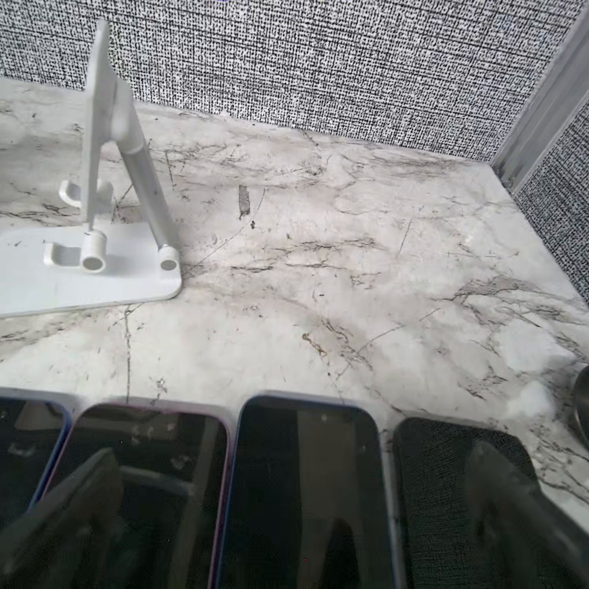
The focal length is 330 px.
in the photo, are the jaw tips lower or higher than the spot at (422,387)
Lower.
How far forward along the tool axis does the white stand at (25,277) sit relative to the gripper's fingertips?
0.12m.
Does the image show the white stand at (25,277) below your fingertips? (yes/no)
No.
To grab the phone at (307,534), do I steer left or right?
Right.
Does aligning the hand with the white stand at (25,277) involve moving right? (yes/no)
No.
